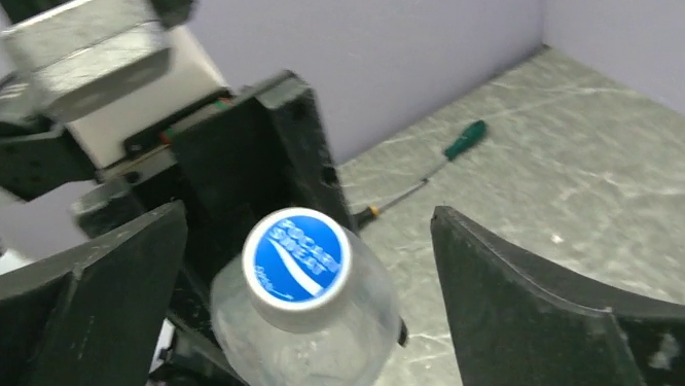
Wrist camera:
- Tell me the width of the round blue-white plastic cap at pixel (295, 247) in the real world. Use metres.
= 0.029
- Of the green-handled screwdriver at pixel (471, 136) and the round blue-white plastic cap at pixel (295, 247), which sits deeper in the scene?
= green-handled screwdriver
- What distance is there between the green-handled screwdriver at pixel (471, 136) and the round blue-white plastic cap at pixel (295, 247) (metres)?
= 0.652
